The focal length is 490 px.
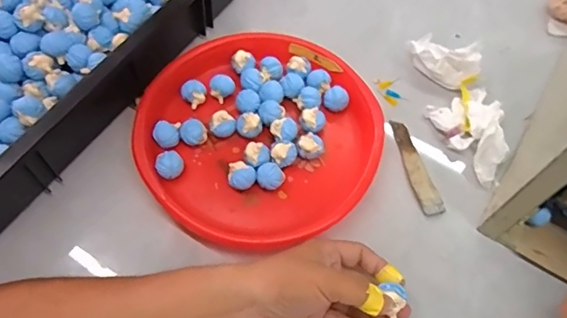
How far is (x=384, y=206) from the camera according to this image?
0.51 meters

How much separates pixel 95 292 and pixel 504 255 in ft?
1.24

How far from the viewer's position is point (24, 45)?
49.3cm

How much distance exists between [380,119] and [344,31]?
15.7cm

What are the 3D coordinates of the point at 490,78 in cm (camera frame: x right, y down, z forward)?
(24.9, -9.7, 59.2)

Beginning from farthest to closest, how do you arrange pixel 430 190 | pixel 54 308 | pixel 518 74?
1. pixel 518 74
2. pixel 430 190
3. pixel 54 308

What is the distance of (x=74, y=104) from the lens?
44.6 centimetres

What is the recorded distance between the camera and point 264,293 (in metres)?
0.38

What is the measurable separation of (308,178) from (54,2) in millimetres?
331

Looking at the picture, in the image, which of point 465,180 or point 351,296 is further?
point 465,180

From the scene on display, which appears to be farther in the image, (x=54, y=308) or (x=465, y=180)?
(x=465, y=180)

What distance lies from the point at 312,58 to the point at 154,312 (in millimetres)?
330

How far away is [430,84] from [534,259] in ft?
0.74

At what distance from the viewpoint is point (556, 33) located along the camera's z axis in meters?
0.63

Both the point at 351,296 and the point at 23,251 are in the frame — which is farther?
the point at 23,251

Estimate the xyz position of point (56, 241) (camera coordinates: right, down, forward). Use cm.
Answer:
(-22.9, 8.4, 49.6)

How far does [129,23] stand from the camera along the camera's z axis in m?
0.53

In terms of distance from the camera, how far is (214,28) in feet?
2.03

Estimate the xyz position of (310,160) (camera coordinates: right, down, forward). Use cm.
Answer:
(2.8, 0.2, 52.6)

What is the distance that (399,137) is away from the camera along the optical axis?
54.9 centimetres

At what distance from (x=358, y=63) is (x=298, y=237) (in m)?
0.24

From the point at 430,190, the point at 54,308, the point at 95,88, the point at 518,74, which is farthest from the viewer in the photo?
the point at 518,74

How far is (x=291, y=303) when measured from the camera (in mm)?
386
